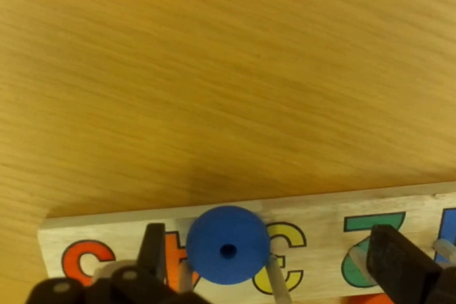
- Would you mind estimating how wide the round blue block at [228, 241] is?
- ~1.5 inches.
- How far is it from the round blue block at [228, 241] over to the board at [320, 224]?
- ~1.8 inches.
